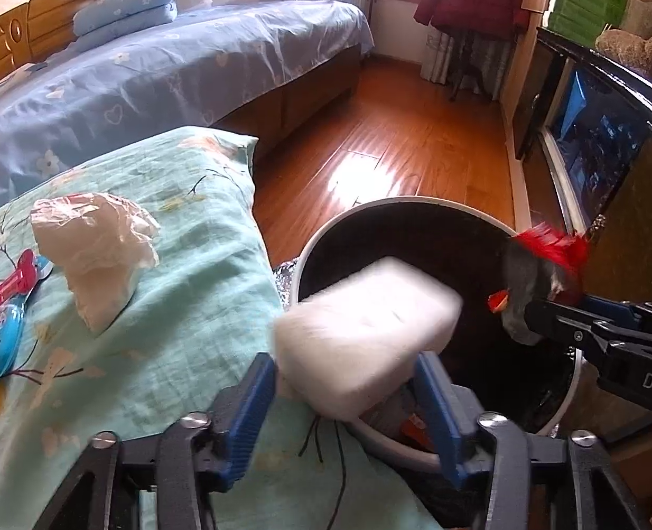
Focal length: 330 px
1. Find a white foam block. Give the pixel, then the depth in metres. Answer 'missing' if you can't see it.
(366, 333), 0.112 m
2. Find a green flowered cover and give the pixel. Answer 'missing' if you can't see it.
(189, 267)
3. If you stretched a string from pixel (189, 241) straight to the crumpled white tissue at (94, 251), how long would it be? Answer 'missing' if you can't see it.
0.062 m.
4. Between the round trash bin at (499, 387) and pixel (342, 159), which is at greater depth? Answer 'missing' if you can't see it.
Pixel (342, 159).
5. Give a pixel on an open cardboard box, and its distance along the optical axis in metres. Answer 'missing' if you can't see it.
missing
6. Tell me the distance between the camera and pixel (566, 286).
0.132 m.
